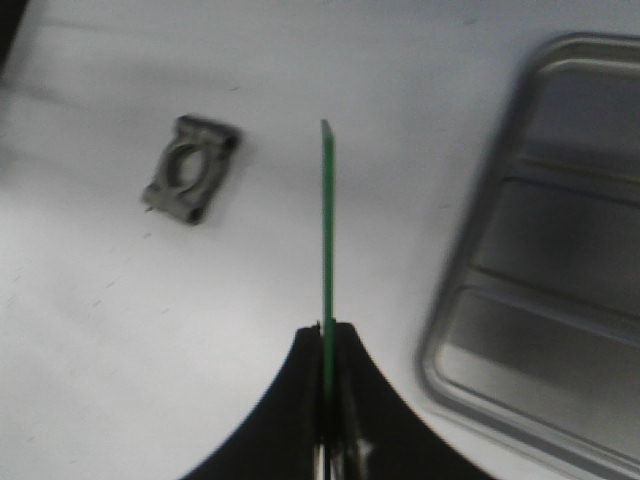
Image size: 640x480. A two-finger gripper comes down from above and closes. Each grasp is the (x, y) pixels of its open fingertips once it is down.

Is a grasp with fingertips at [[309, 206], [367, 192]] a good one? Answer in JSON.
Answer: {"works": true}

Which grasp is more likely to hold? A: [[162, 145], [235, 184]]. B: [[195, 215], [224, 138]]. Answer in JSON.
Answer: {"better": "A", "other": "too_narrow"}

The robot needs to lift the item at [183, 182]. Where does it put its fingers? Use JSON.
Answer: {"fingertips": [[159, 152], [232, 190]]}

